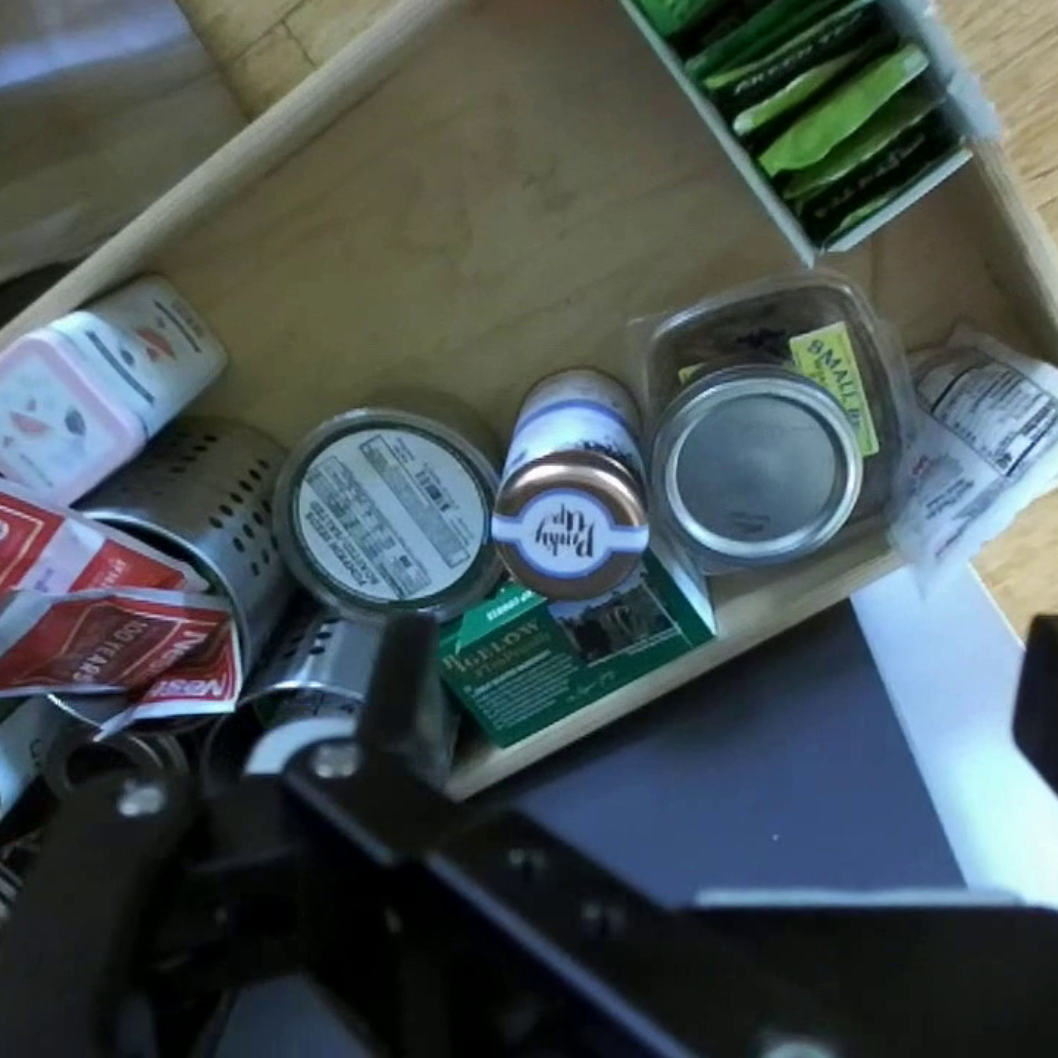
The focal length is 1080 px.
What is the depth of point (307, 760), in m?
0.114
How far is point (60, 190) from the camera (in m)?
0.671
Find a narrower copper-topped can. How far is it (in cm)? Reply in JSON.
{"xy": [570, 487], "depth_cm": 44.3}
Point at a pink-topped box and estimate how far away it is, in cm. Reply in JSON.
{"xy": [75, 388], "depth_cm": 45.1}
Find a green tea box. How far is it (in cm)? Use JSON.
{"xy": [570, 645], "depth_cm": 53.4}
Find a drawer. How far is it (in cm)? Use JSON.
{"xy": [451, 222], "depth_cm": 54.0}
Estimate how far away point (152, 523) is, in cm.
47.2
